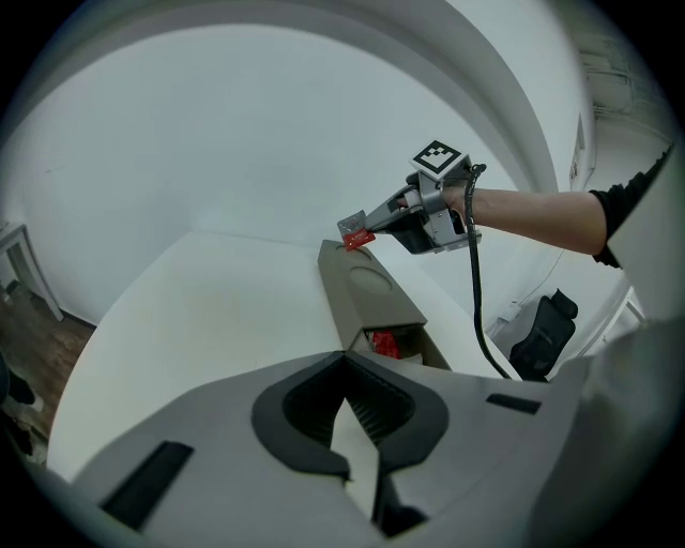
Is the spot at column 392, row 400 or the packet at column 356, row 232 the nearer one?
spot at column 392, row 400
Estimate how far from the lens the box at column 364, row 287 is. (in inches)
9.9
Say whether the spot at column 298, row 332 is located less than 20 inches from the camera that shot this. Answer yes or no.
yes
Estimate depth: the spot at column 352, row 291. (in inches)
9.1
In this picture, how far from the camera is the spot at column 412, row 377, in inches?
2.6
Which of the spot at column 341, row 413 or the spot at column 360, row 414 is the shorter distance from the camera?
spot at column 360, row 414
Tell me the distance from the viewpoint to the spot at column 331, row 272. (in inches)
11.5
